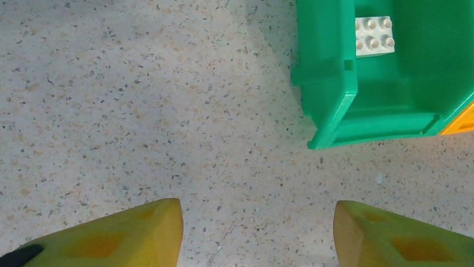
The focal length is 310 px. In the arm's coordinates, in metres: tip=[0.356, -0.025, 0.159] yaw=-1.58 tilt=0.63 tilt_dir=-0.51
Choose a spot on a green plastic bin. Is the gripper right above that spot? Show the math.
Green plastic bin: pixel (408, 92)
Where the gripper would land: (194, 162)
Error right in the image ≈ 0.189 m
Error up in the image ≈ 0.059 m
Image right, in the arm's axes = (cos(yaw), sin(yaw)) = (cos(-1.58), sin(-1.58)) = (-0.009, -1.000)
Image up, in the arm's axes = (-sin(yaw), cos(yaw)) = (1.000, -0.009)
Move = error right · image right + error up · image up = 0.189 · (-0.009, -1.000) + 0.059 · (1.000, -0.009) = (0.057, -0.190) m
New position = tip + move = (0.356, -0.025) + (0.057, -0.190) = (0.413, -0.215) m
Length of the move = √(0.057² + (-0.190)²) = 0.198 m
Lined up (within 0.02 m)? 0.198 ≥ 0.02, so no
